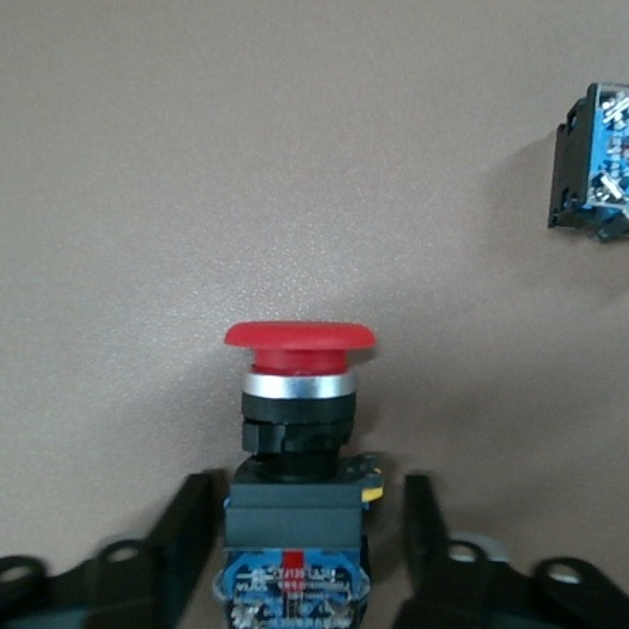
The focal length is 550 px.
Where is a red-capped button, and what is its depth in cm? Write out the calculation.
Position in the image: (291, 349)
Opposite edges: (300, 322), (300, 374)
Span in pixels = 374 - 322 = 52 px
True span ≈ 1.3 cm
Distance = focal length × true span / span in pixels = 550 × 1.3 / 52 = 13.8 cm
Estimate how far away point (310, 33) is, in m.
0.174
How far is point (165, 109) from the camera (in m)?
0.171
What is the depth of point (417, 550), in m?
0.125
